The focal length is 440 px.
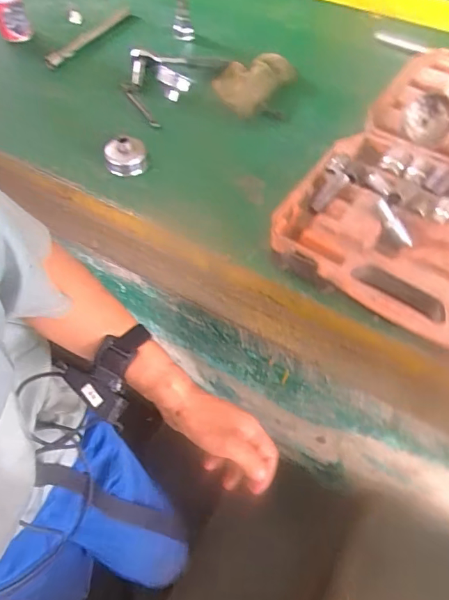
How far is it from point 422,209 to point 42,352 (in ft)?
1.790

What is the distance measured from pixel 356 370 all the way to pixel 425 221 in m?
0.233

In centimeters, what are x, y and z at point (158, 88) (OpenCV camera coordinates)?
(-12.1, -38.6, 82.8)

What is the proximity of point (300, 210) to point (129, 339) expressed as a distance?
0.348 meters

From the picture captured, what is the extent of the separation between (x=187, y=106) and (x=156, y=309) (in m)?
0.382

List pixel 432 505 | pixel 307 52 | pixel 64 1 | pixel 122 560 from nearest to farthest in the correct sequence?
pixel 122 560 → pixel 432 505 → pixel 307 52 → pixel 64 1

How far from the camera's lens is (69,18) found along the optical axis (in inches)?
39.44

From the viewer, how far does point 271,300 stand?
0.679m

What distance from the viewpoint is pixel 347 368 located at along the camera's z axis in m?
0.628

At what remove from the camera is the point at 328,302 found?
0.621 meters

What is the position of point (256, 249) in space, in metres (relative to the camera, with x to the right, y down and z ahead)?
(0.048, -0.075, 0.665)

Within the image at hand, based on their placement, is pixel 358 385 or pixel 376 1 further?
pixel 376 1

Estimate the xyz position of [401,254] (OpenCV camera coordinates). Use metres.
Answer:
(0.238, -0.061, 0.605)

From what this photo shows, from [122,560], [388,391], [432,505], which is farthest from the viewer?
[432,505]

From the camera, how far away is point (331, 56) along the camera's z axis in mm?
923

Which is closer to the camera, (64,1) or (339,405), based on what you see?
(339,405)

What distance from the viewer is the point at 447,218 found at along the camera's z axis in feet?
2.082

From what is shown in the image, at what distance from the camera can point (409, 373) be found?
0.612m

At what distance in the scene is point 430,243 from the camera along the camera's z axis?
2.009ft

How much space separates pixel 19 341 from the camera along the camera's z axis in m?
0.514

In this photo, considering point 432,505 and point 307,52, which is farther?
point 307,52

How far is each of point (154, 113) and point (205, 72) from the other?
0.145m

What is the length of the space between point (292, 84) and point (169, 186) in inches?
12.87
